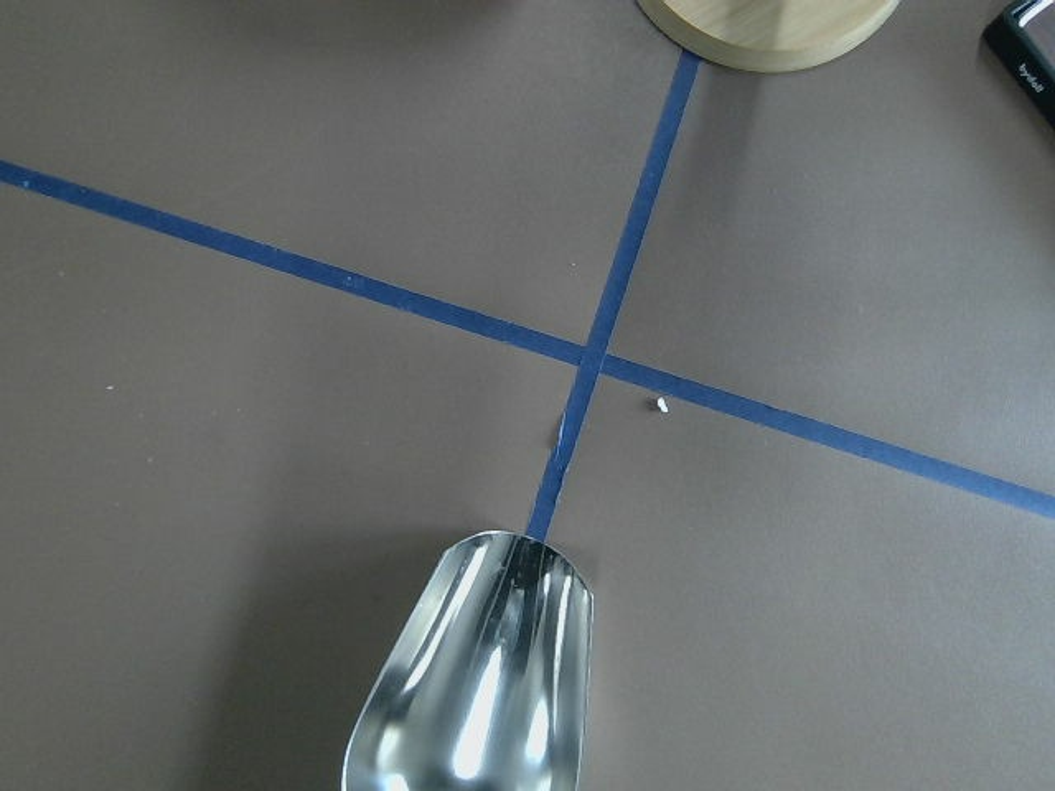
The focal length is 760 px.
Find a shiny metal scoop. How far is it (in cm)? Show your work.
Pixel: (478, 699)
Edge pixels: (388, 659), (587, 671)
Apparent span = sqrt((587 - 388)**2 + (671 - 659)**2) = 199 px
True span ~ 8.8 cm
Distance = focal length * true span / apparent span = 760 * 8.8 / 199 = 33.6 cm
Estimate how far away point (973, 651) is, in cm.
35.3
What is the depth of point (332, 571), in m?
0.355
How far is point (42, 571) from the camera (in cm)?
35.4
